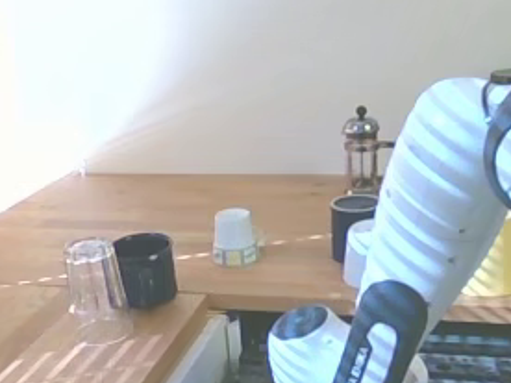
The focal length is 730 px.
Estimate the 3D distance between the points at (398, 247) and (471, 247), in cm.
6.4
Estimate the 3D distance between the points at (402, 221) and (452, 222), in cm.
4.7
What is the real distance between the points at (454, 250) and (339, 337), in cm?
20.4
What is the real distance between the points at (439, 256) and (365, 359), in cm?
12.5
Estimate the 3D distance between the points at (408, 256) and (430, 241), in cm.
2.4
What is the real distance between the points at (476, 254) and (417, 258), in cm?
5.4
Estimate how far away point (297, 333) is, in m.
0.82
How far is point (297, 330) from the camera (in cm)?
82.7
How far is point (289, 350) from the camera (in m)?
0.82
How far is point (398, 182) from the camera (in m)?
0.68
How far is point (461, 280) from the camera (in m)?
0.67
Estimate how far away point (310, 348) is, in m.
0.81
